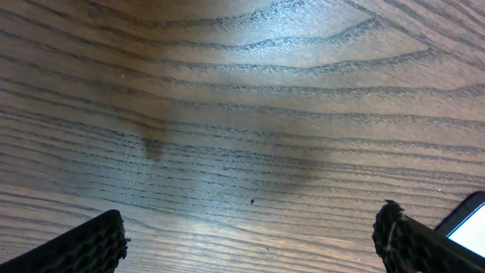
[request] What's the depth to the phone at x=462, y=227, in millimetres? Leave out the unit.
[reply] 161
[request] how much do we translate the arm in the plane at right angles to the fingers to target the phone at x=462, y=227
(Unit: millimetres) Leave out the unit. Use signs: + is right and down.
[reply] [+145, +52]
